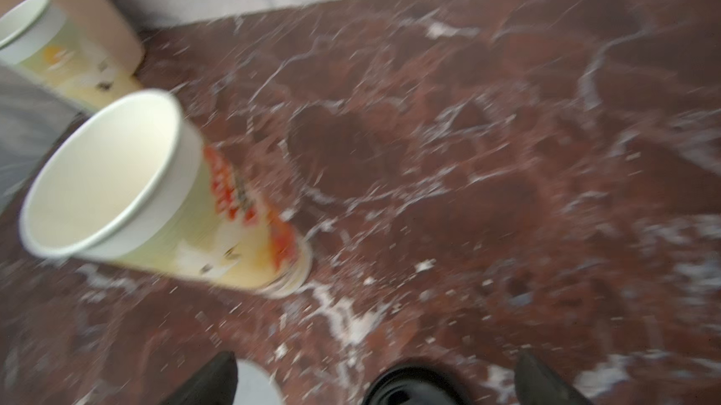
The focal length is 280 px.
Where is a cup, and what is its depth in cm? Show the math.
Position in the image: (103, 178)
Edges: (159, 272), (185, 121)
Apparent size = sqrt((185 - 159)^2 + (272 - 121)^2) = 153 px
Physical size: about 7.8 cm
Depth = focal length * physical size / apparent size = 280 * 7.8 / 153 = 14.3 cm
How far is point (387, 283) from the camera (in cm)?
25.2
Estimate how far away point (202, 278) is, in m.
0.183
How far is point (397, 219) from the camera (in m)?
0.276
